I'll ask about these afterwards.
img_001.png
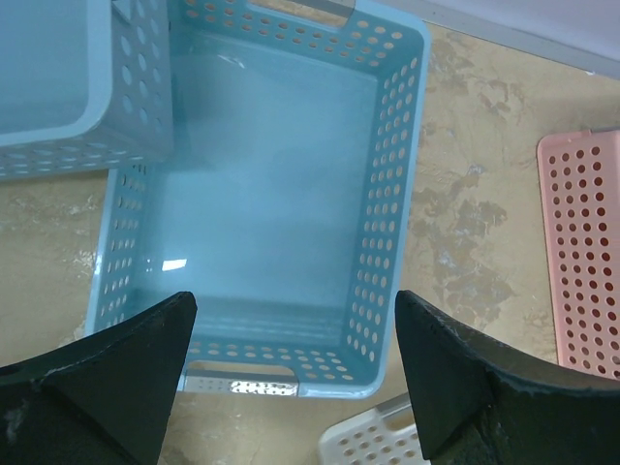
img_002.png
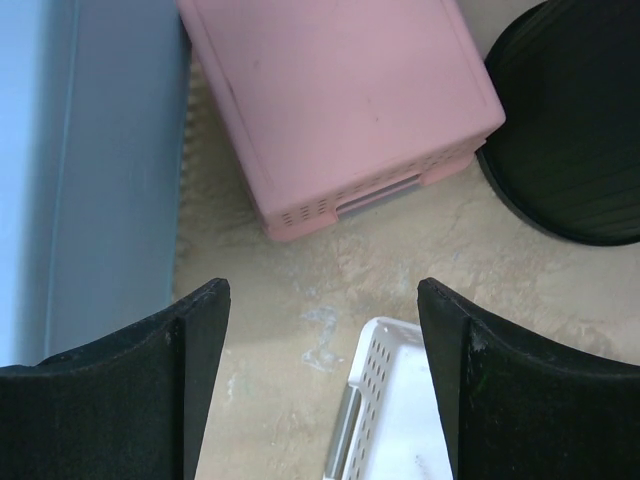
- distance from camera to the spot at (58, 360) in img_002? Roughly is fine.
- ~8 cm.
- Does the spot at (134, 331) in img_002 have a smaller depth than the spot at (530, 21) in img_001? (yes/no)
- Yes.
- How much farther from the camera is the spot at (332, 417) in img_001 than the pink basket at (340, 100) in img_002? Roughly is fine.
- 9 cm.
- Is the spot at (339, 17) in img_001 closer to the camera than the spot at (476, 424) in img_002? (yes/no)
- No.
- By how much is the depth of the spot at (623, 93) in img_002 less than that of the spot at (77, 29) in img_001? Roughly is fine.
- 9 cm.
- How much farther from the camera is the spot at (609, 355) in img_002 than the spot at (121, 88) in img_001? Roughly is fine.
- 19 cm.
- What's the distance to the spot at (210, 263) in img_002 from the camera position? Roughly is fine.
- ~35 cm.
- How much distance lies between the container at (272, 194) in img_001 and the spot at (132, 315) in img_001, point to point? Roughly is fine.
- ~16 cm.
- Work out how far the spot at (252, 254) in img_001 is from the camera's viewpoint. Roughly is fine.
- ~34 cm.
